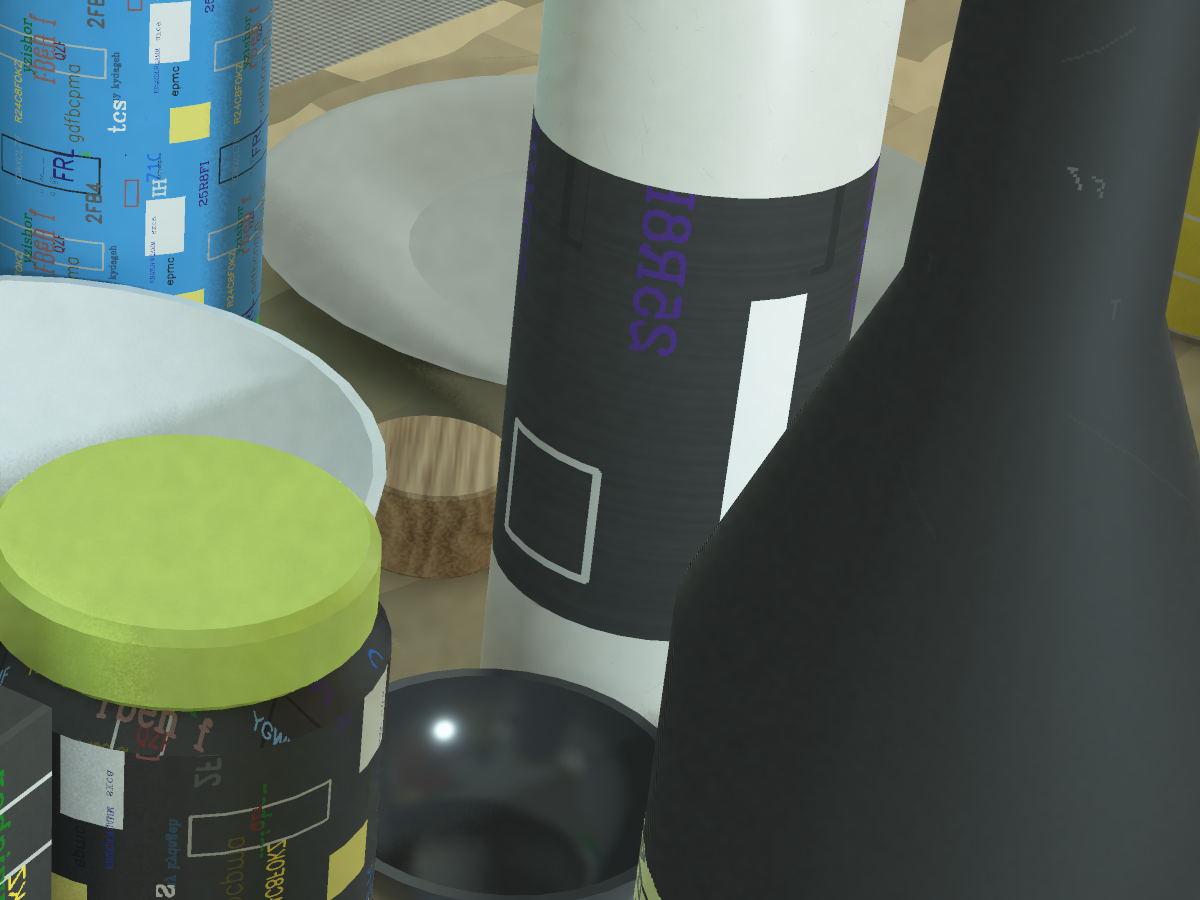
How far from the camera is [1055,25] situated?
0.300 m

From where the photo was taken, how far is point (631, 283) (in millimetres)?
574

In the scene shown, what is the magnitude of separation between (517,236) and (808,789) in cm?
55.9

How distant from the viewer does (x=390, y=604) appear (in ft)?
2.262

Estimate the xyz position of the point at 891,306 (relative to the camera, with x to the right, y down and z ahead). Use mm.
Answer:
(35, -17, 330)

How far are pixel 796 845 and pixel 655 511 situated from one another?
26.7 centimetres

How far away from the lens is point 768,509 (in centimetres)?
34.0

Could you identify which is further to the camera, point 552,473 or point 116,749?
point 552,473

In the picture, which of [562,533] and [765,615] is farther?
[562,533]

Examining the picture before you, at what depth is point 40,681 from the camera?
422mm

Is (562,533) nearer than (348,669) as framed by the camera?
No

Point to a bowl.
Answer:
[510,789]

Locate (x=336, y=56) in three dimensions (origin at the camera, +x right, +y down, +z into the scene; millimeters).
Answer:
(-306, -457, 3170)

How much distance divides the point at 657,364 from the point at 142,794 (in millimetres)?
195

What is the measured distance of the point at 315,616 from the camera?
41.9cm

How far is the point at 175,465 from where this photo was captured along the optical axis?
451 mm

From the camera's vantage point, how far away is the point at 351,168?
88.9cm
